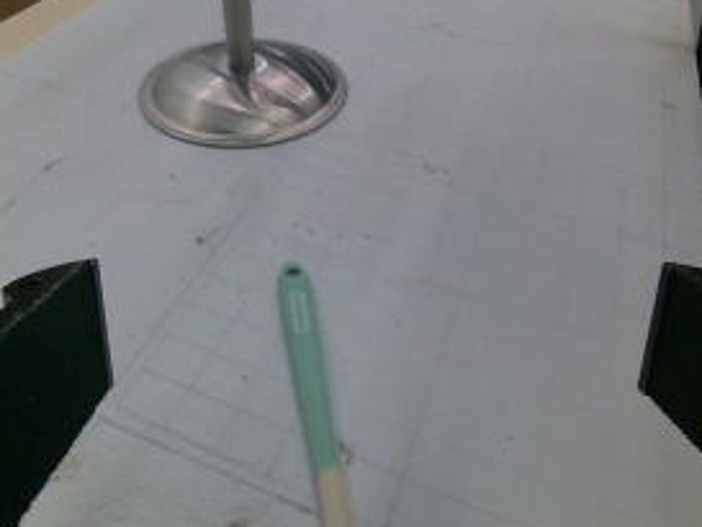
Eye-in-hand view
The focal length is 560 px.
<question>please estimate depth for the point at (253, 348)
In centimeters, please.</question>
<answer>That's 25.1 cm.</answer>
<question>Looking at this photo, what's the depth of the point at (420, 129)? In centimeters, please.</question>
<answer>The depth is 37.4 cm.</answer>
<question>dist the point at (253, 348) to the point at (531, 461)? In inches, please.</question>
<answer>My estimate is 4.9 in.</answer>
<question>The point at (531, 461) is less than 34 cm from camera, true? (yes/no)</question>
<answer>yes</answer>
